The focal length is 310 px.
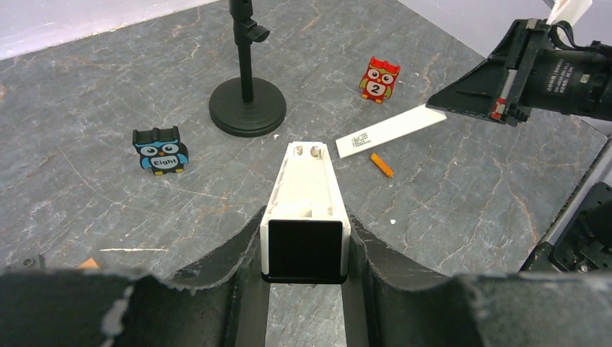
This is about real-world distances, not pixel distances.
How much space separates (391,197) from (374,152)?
7.7 cm

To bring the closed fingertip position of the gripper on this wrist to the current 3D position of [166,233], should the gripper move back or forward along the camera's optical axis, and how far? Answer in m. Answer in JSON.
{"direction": "forward", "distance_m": 0.207}

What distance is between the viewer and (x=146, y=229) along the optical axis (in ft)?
1.164

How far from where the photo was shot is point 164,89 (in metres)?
0.477

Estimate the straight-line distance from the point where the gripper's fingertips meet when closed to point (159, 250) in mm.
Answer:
265

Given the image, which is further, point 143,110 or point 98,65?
point 98,65

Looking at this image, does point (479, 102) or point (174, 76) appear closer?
point (479, 102)

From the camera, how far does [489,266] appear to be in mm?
391

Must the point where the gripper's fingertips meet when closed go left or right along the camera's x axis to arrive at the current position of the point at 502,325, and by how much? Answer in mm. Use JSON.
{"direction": "right", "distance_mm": 22}

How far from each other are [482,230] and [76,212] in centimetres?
50.8

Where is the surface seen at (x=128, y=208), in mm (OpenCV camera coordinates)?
(-215, 41, 366)

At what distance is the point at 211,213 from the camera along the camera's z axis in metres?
0.377

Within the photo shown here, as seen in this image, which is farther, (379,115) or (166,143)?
(379,115)

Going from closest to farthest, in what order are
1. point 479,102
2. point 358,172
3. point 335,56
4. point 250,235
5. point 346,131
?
point 250,235
point 479,102
point 358,172
point 346,131
point 335,56

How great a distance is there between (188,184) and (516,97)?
37.7 centimetres

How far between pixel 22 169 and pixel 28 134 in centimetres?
5.6

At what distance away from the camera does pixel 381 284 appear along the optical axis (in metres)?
0.065

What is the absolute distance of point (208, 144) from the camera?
1.417ft

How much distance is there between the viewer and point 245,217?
381 mm

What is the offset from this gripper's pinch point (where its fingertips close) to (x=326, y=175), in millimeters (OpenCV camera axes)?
(10, -19, 4)

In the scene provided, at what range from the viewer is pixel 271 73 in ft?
1.748

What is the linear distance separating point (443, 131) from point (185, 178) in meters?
0.405

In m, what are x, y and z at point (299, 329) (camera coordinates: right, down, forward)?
(-0.012, 0.161, 0.321)

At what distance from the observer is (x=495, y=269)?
390 mm

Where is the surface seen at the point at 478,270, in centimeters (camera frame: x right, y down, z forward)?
(21.0, 12.1, 38.6)

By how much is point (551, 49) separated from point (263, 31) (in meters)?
0.297

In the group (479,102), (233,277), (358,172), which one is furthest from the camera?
(358,172)
